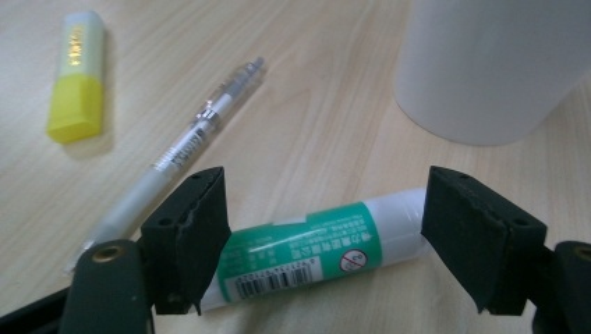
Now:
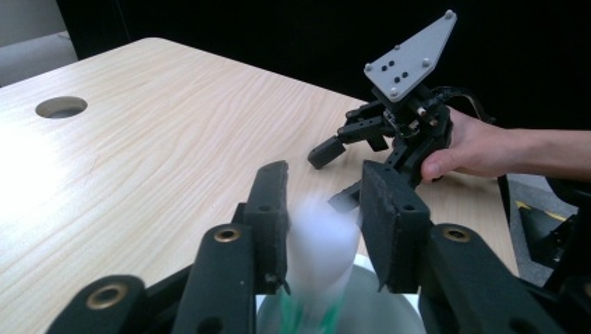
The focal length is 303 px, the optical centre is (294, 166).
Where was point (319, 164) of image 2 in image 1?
moved
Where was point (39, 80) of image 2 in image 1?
out of view
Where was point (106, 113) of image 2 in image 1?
out of view
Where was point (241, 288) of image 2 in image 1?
on the gripper
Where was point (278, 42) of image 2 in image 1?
out of view
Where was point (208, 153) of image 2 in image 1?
out of view
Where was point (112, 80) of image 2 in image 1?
out of view
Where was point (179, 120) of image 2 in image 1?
out of view
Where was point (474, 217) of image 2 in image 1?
out of view
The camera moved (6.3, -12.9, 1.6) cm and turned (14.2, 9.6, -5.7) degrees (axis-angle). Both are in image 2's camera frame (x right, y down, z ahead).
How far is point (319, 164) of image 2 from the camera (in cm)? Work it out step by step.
Match in image 1: it moved, so can't triangulate
Depth by eye ~ 33.2 cm
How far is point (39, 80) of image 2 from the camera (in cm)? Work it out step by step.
Match in image 1: out of view, so can't triangulate
Depth by eye ~ 38.5 cm
